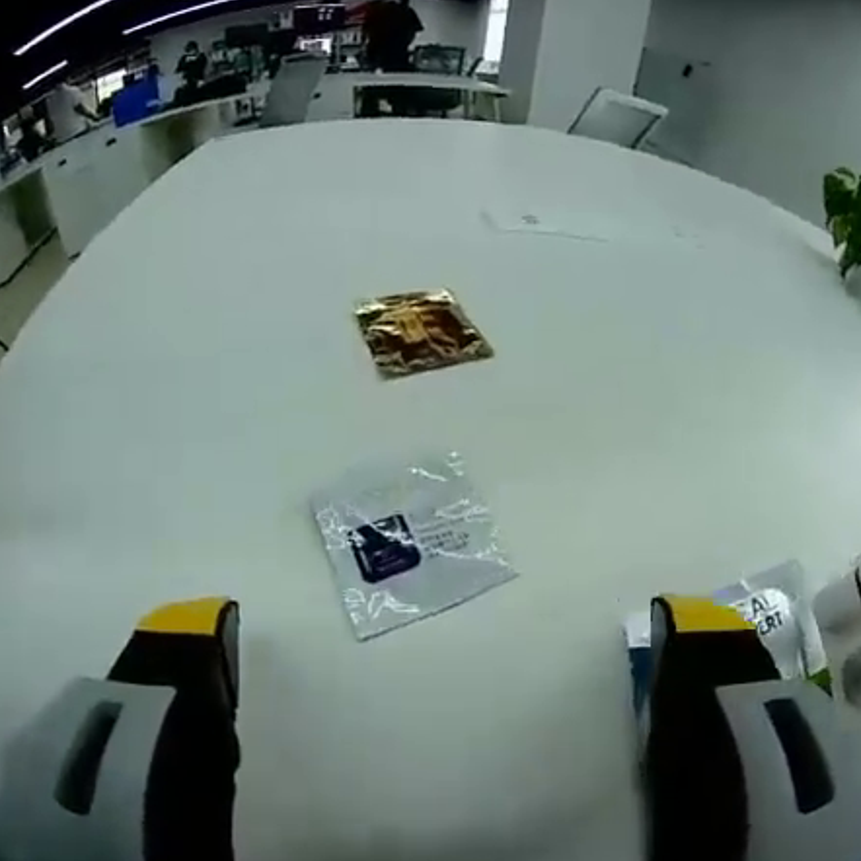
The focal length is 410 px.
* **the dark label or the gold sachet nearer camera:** dark label
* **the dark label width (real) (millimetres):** 24
